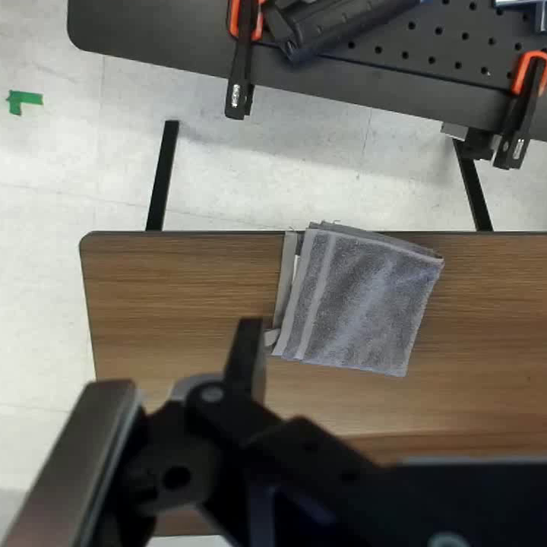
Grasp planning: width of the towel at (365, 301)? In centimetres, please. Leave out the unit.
17.4

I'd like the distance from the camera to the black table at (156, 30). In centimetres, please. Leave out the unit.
56.2

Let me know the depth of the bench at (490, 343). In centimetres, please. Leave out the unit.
69.7

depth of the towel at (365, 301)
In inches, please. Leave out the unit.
25.9

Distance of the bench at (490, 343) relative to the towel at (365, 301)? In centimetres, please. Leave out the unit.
17.3

